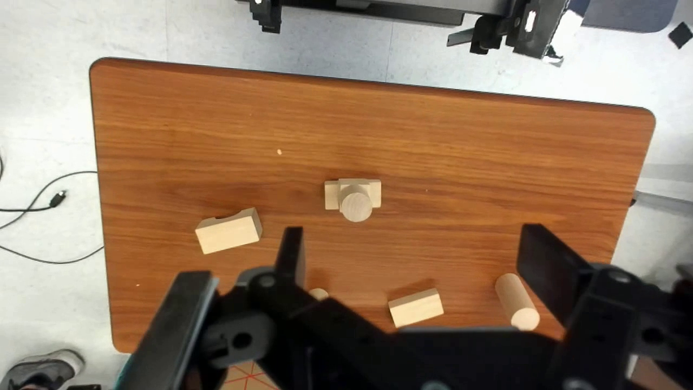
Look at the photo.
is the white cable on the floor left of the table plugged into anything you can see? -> cable is black, no visible connection
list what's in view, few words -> wooden blocks, table, black gripper, cable, shoe, light floor
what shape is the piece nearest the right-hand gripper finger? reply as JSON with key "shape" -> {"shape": "cylinder"}
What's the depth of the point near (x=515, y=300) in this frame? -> 500 mm
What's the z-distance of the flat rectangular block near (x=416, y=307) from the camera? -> 518 mm
